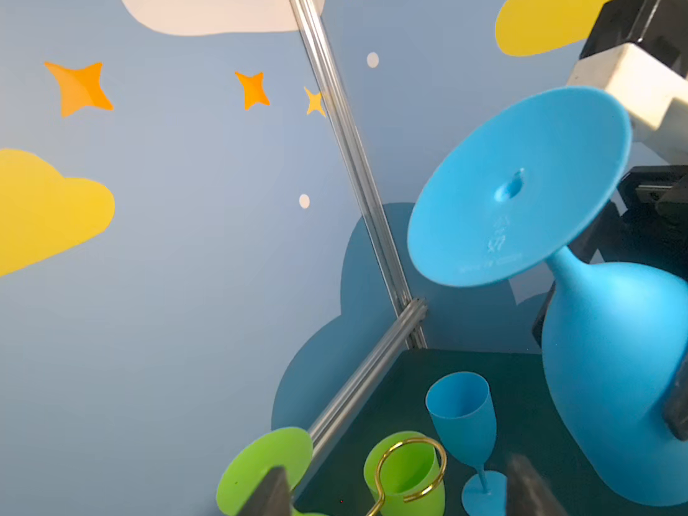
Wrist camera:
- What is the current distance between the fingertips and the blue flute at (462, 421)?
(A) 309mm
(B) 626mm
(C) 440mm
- C
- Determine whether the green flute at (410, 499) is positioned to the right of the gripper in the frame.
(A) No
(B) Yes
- B
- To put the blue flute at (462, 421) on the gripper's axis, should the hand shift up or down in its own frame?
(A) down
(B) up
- A
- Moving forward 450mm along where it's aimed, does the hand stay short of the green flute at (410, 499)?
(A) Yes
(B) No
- B
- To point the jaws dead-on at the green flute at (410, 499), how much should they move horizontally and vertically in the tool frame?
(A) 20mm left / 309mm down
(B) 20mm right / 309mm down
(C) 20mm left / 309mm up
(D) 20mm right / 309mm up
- B
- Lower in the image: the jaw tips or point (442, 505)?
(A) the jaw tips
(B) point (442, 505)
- B
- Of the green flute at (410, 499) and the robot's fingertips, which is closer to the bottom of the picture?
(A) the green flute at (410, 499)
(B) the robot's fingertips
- A
